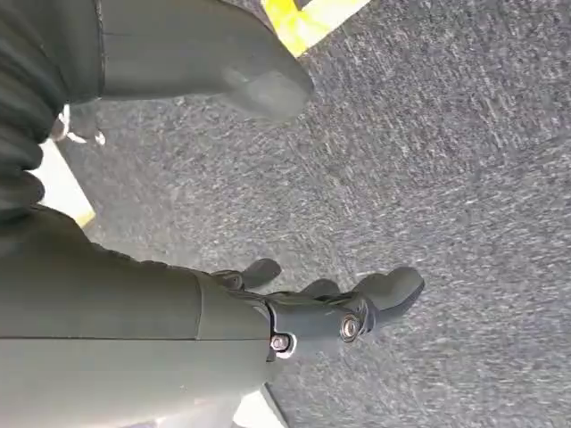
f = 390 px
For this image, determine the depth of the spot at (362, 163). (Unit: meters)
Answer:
0.710 meters
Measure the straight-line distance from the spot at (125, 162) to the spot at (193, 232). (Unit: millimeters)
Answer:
317 millimeters
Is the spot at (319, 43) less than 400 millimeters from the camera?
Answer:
no
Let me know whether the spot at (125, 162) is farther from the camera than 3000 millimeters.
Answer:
no
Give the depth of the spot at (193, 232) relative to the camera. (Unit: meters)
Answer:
1.149 meters
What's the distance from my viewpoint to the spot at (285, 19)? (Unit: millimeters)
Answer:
691 millimeters
